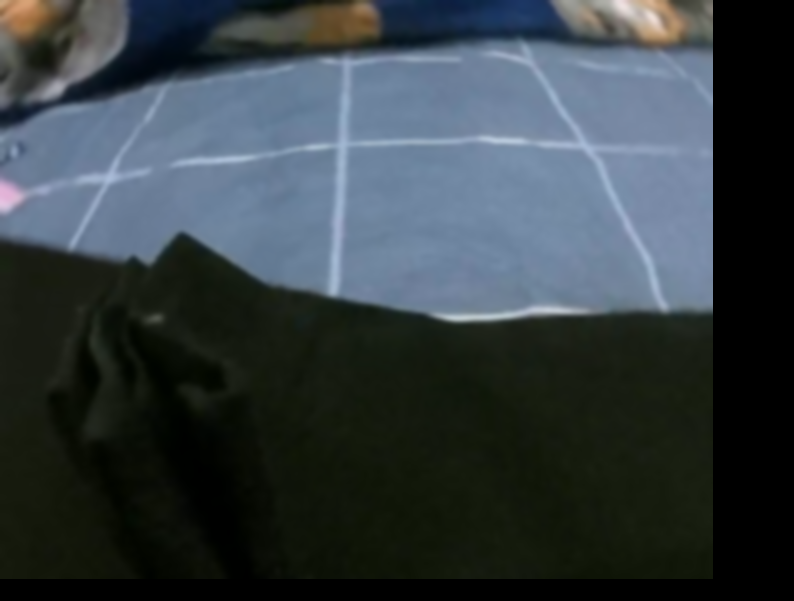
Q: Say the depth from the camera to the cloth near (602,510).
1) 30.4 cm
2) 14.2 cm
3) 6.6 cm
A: 2
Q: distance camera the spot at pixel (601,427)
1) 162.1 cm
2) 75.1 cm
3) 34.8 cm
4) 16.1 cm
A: 4
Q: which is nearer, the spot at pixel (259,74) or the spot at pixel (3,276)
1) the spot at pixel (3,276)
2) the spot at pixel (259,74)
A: 1
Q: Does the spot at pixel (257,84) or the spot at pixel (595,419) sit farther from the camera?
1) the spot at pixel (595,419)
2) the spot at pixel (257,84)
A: 2
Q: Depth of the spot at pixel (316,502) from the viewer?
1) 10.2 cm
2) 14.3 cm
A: 2
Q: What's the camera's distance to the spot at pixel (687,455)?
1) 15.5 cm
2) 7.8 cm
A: 1
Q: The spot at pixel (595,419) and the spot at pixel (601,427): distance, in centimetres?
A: 0.3 cm
